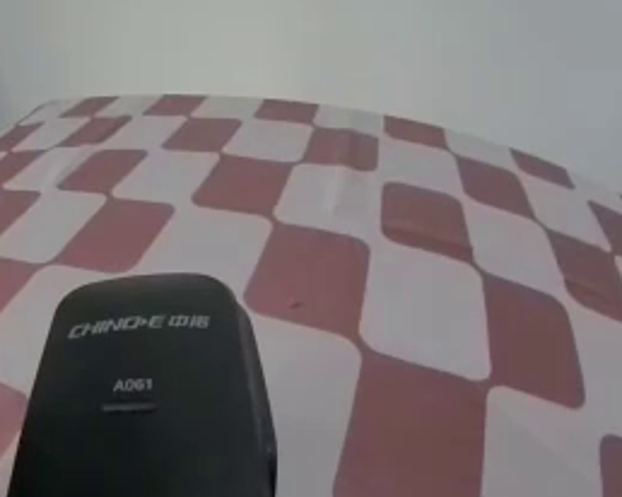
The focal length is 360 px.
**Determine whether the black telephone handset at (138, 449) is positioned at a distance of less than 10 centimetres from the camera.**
Yes.

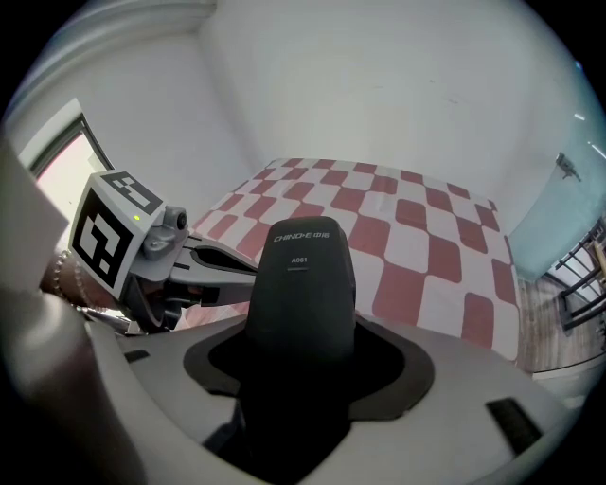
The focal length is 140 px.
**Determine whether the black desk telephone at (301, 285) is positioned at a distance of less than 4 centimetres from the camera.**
No.

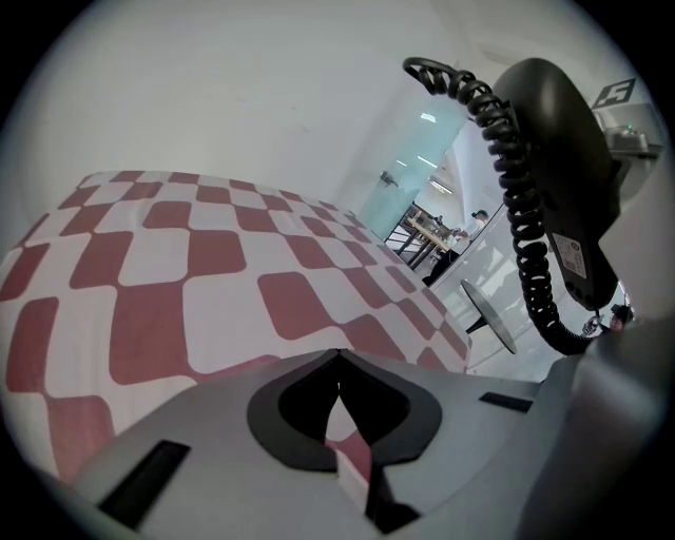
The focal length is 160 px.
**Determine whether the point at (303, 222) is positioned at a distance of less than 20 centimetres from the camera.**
No.

